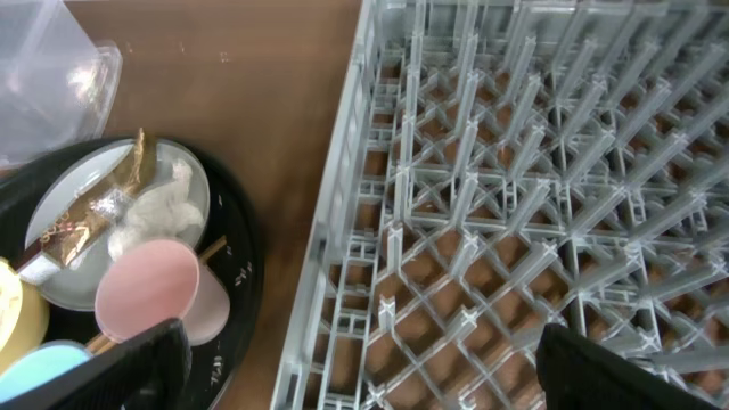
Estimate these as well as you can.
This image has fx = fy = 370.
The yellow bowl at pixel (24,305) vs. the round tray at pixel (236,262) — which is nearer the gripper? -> The round tray.
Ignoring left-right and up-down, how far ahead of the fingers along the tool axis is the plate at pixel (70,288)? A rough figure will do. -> Roughly 0.22m.
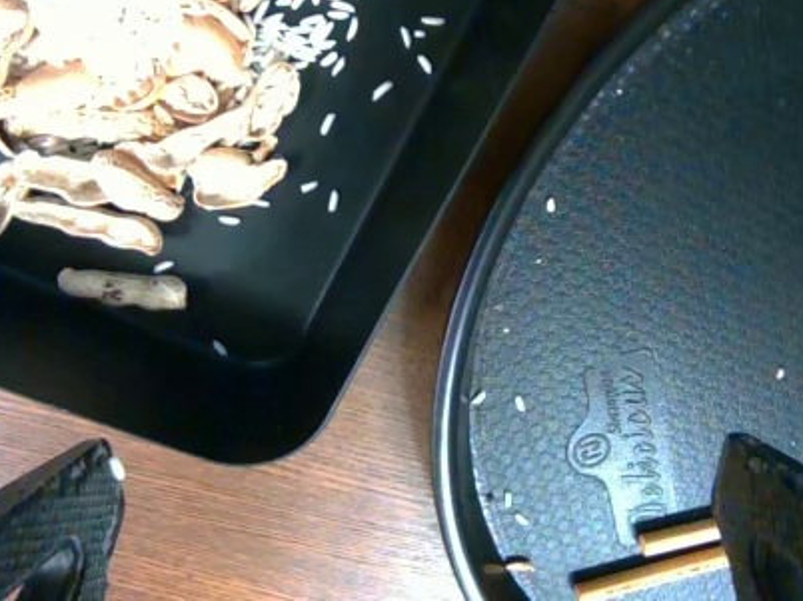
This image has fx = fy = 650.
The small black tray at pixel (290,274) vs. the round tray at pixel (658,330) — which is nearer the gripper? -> The small black tray.
